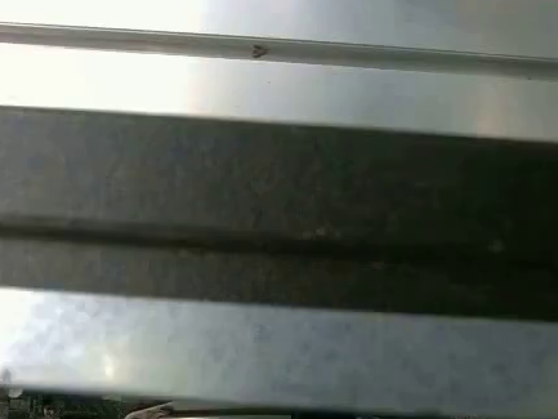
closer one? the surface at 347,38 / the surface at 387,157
the surface at 387,157
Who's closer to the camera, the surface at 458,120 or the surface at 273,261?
the surface at 273,261
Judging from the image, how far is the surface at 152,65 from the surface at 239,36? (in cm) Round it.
approx. 4cm
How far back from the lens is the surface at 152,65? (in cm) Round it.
approx. 21cm
